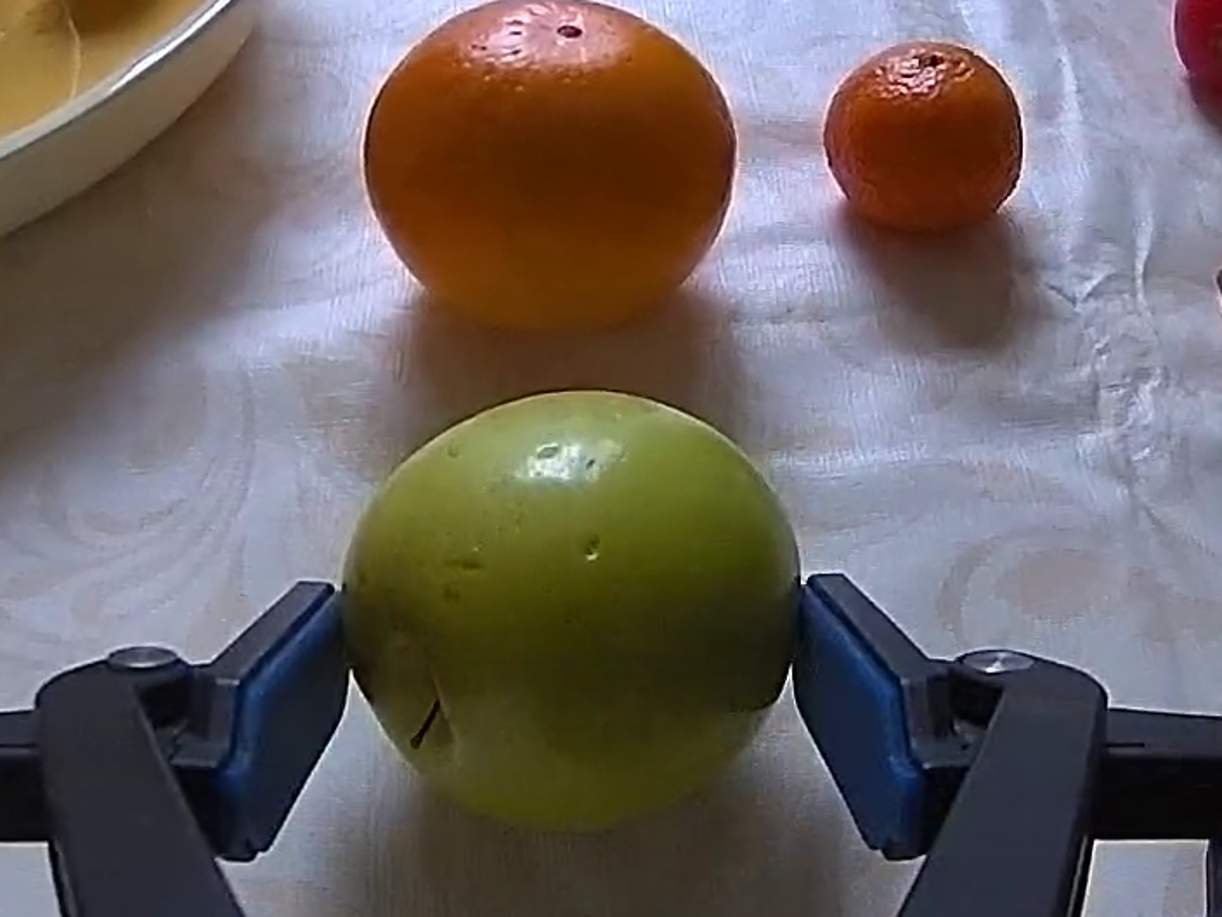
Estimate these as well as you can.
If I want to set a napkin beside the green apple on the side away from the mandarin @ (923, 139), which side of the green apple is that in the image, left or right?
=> Left.
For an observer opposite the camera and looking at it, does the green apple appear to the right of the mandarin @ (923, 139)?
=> Yes.
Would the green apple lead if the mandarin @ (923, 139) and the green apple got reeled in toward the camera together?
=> Yes.
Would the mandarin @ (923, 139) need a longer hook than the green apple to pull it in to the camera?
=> Yes.
